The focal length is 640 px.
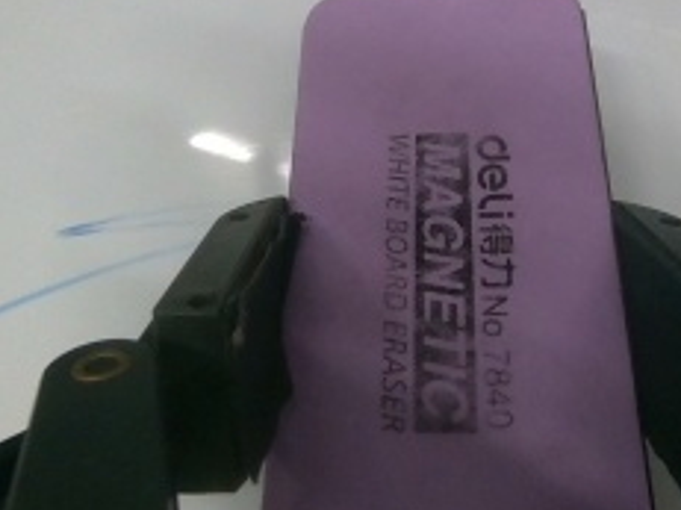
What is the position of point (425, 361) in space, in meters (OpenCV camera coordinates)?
(0.011, 0.013, 0.080)

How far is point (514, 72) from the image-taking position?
0.090 meters

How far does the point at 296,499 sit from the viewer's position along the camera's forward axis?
0.079 m

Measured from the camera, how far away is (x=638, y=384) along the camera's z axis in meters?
0.080

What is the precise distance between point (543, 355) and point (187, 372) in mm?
42

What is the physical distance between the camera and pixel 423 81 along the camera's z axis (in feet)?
0.303

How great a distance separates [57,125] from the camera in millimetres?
152

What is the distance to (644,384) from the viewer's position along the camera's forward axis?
0.078 meters

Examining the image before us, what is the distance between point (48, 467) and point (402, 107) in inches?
2.46

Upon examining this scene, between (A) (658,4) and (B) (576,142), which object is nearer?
(B) (576,142)

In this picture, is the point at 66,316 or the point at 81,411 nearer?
the point at 81,411

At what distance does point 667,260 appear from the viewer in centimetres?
7.3

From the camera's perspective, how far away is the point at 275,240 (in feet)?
0.275

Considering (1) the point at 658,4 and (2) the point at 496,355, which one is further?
(1) the point at 658,4

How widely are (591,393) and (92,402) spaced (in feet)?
0.180

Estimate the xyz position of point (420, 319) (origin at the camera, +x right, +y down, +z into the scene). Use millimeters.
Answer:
(10, 8, 81)

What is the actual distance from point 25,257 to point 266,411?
8.8 centimetres

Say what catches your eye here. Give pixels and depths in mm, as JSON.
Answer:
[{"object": "purple eraser", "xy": [452, 252], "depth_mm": 83}]
